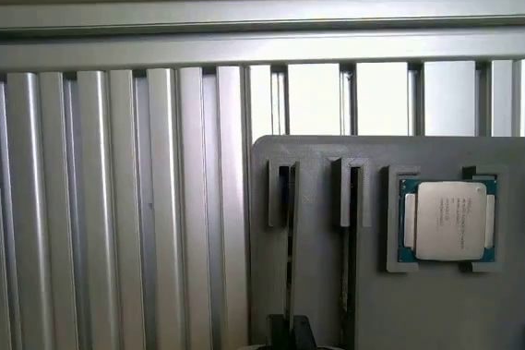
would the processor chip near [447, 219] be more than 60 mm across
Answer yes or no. no
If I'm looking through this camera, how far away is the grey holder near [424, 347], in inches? 8.1 in
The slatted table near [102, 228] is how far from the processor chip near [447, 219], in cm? 19.0 cm
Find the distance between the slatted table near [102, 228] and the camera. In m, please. 0.210 m
